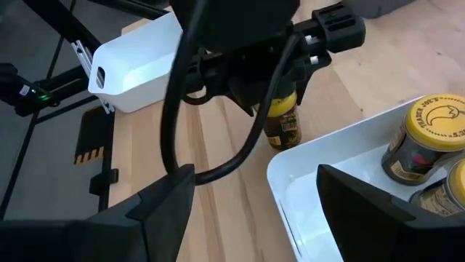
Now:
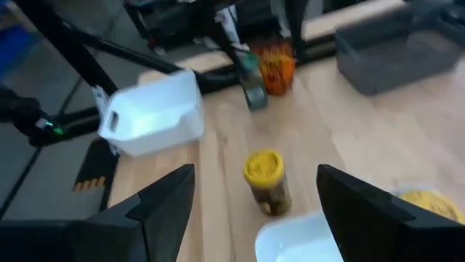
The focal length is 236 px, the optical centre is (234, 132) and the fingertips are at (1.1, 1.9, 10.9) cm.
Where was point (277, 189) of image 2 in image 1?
[287, 118]
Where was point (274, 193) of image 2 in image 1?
[285, 123]
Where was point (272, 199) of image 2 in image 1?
[283, 129]
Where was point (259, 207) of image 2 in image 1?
[269, 141]
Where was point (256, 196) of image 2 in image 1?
[265, 130]
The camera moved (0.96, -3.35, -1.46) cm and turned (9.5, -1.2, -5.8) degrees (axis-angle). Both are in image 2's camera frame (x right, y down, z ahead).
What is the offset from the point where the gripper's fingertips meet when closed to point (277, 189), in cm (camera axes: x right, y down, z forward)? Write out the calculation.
Match in image 1: (287, 118)
Lens distortion: small
Without the rotation = (287, 118) rotated by (-9.5, 1.2, 5.8) degrees = (292, 163)
Shift in y = 163 - 189 = -26 px
Pixels from centre = 163 - 132 = 31 px
Depth = (focal length * move down - pixels from centre * move ahead) / shift = (236 * (-3.35) - 31 * (-1.46)) / (-26) = (-790.6 - (-45.26)) / (-26) = -745.34 / (-26) = 28.7 cm
Right of the camera = (x - centre x) * depth / focal length = (277 - 234) * 28.7 / 236 = 5.2 cm
Down from the camera = (y - centre y) * depth / focal length = (189 - 132) * 28.7 / 236 = 6.9 cm
Offset = (right, down, depth) - fingertips = (5.2, 6.9, 28.7) - (1.1, 1.9, 10.9) = (4.1, 5.0, 17.8) cm
Between the fingers? no
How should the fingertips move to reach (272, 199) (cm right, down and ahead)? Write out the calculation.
Match in image 1: (283, 129)
Lens distortion: small
Without the rotation = (283, 129) rotated by (-9.5, 1.2, 5.8) degrees = (287, 174)
Shift in y = 174 - 199 = -25 px
Pixels from centre = 174 - 132 = 42 px
Depth = (focal length * move down - pixels from centre * move ahead) / shift = (236 * (-3.35) - 42 * (-1.46)) / (-25) = (-790.6 - (-61.32)) / (-25) = -729.28 / (-25) = 29.2 cm
Right of the camera = (x - centre x) * depth / focal length = (272 - 234) * 29.2 / 236 = 4.7 cm
Down from the camera = (y - centre y) * depth / focal length = (199 - 132) * 29.2 / 236 = 8.3 cm
Offset = (right, down, depth) - fingertips = (4.7, 8.3, 29.2) - (1.1, 1.9, 10.9) = (3.6, 6.4, 18.3) cm
Between the fingers? no
